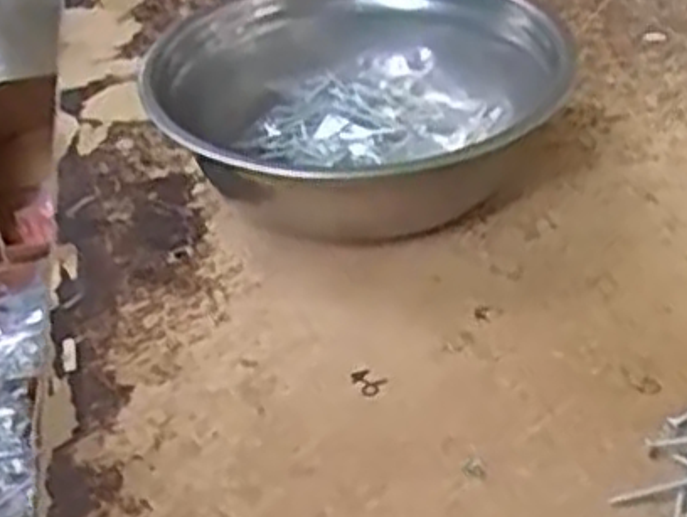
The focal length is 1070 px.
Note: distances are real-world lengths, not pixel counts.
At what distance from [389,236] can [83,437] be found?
17.0 cm

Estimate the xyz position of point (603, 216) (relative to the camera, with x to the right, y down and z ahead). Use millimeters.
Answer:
(124, -20, 514)

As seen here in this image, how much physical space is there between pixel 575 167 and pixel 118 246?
0.234 metres

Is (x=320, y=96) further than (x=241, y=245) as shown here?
Yes

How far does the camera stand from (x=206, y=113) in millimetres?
557

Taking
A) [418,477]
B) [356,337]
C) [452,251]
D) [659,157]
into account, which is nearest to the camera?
[418,477]

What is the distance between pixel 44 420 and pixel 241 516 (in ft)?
0.321

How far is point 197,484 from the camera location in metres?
0.400

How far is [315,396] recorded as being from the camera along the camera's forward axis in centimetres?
43.6

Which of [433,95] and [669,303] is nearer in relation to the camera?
[669,303]

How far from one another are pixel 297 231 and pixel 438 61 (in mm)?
155

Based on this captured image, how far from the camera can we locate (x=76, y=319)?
1.567 ft

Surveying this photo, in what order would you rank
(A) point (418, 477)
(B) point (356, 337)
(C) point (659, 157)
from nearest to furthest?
(A) point (418, 477), (B) point (356, 337), (C) point (659, 157)

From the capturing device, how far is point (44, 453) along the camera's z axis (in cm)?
41.8

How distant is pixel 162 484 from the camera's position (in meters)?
0.402

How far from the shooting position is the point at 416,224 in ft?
1.650

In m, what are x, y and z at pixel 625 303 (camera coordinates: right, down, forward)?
(0.123, 0.020, 0.468)

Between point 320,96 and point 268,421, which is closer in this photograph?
point 268,421

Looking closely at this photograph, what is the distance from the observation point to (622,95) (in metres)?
0.611

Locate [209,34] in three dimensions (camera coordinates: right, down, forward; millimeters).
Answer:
(-71, -118, 568)

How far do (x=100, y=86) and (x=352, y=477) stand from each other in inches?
13.78

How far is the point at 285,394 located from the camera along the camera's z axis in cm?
43.9

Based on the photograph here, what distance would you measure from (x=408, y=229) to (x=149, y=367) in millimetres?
138
